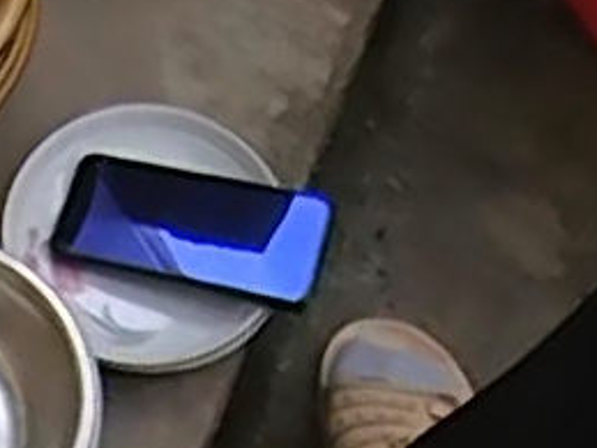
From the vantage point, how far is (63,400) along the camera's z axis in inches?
30.73

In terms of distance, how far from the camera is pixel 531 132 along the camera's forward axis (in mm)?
1096

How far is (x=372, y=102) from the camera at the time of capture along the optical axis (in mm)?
1073

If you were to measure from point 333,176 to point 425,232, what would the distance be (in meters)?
0.078

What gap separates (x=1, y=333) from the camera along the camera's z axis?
0.793m

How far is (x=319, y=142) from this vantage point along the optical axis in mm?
966

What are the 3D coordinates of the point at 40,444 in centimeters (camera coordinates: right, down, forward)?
(-14.1, 12.0, 77.2)

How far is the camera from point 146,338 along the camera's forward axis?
0.848 meters

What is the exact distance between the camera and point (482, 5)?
1128mm

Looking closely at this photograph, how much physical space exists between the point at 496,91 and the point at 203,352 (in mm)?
365

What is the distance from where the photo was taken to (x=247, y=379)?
3.193 ft

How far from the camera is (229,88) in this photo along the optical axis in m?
0.968

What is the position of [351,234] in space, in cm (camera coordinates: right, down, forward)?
(3.7, 0.7, 103.0)

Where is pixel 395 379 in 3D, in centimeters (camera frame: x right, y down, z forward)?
(6.0, 9.8, 92.7)

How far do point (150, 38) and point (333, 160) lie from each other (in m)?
0.169
